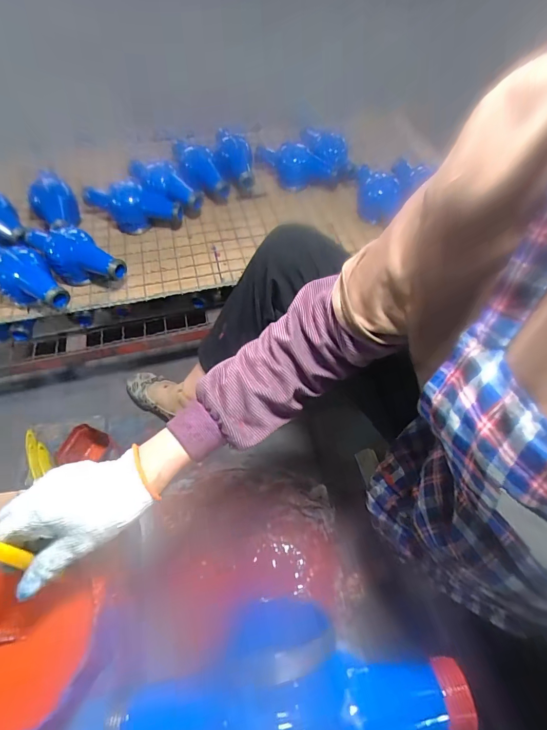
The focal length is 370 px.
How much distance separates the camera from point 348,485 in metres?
0.72

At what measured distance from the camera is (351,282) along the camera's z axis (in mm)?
311

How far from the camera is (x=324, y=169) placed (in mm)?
849

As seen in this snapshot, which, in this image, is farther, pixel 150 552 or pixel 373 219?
pixel 373 219

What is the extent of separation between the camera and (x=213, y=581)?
0.63m

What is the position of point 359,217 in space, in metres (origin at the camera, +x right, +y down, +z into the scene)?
(0.190, -0.322, 0.813)

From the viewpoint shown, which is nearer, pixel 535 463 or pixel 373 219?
pixel 535 463

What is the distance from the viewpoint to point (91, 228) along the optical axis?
83.1 centimetres

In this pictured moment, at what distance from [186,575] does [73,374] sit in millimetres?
508

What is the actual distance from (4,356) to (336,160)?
88.2 cm

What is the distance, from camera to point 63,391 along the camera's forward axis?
2.721 ft

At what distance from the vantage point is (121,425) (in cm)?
78.7

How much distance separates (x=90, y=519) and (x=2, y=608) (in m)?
0.18

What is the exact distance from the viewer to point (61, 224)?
28.64 inches

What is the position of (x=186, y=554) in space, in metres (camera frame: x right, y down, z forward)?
(-0.150, 0.325, 0.638)

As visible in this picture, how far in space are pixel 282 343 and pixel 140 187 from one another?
605 millimetres

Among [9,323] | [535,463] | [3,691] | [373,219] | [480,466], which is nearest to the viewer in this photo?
[535,463]

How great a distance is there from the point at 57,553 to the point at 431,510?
358mm

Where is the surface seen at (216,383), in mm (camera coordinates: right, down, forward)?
(-58, 19, 375)

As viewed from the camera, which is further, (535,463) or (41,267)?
(41,267)

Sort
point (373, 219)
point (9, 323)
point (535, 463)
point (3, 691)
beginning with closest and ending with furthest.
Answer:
1. point (535, 463)
2. point (3, 691)
3. point (9, 323)
4. point (373, 219)

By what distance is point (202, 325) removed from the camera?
80.6 centimetres

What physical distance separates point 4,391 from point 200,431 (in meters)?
0.71
